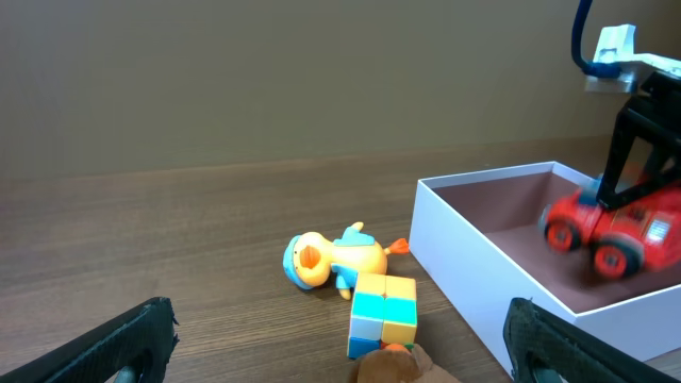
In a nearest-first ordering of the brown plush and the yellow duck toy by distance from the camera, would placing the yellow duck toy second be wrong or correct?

correct

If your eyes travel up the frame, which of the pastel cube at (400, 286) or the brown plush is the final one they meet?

the pastel cube

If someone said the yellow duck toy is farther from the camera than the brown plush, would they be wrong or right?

right

